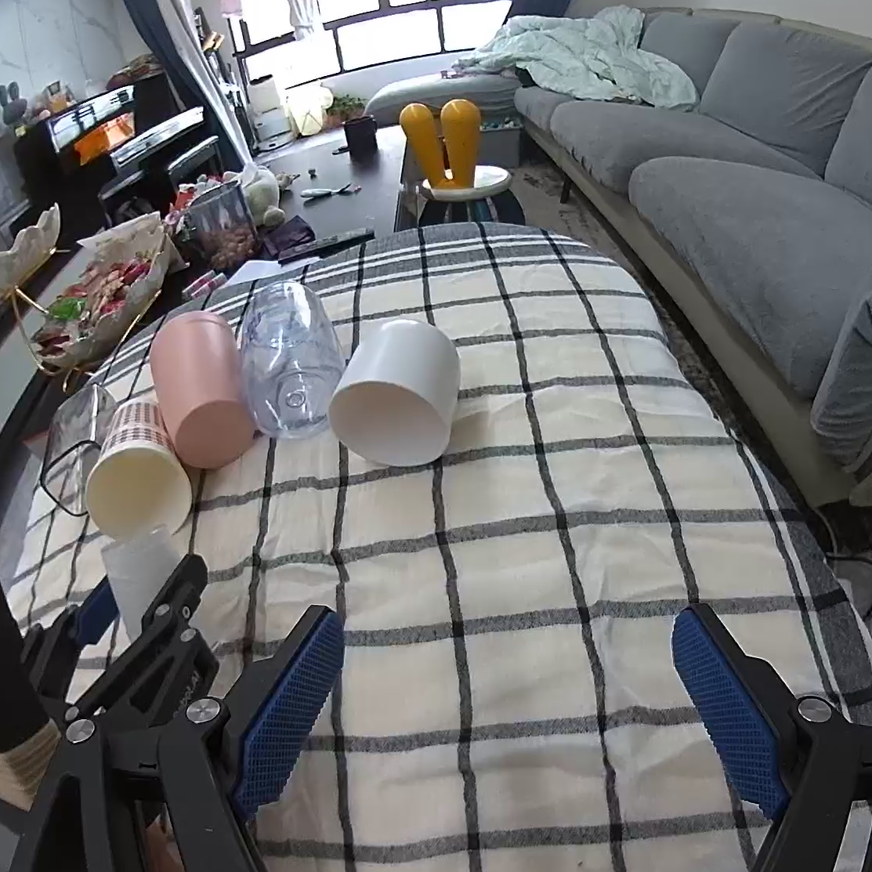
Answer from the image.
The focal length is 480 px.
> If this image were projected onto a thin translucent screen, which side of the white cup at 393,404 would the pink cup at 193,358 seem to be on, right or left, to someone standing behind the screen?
Right.
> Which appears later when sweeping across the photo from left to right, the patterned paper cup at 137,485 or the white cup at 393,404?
The white cup.
